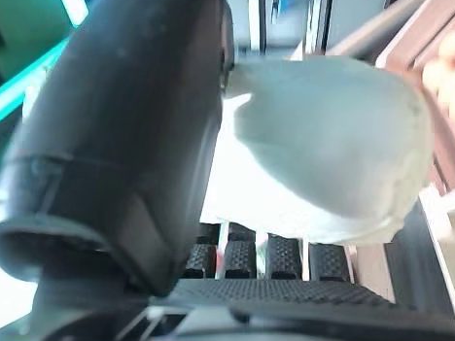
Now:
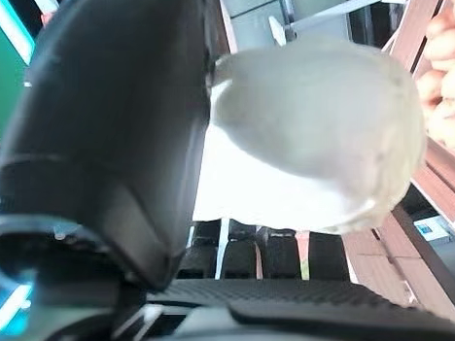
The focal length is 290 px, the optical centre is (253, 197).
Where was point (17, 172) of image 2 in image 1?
on the gripper
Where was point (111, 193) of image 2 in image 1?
on the gripper
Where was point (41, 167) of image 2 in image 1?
on the gripper
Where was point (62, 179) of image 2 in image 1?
on the gripper
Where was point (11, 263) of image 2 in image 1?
on the gripper
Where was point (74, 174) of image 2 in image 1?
on the gripper
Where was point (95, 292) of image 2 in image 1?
on the gripper
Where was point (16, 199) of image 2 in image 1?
on the gripper
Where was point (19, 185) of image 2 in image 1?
on the gripper
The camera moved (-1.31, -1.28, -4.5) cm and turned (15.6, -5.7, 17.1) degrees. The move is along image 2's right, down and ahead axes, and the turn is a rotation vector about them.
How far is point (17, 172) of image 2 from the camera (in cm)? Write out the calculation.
Same point in image 1: it moves with the camera, so can't triangulate
Depth ≈ 4.8 cm
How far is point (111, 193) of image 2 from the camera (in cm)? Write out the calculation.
Same point in image 1: it moves with the camera, so can't triangulate
Depth ≈ 4.9 cm
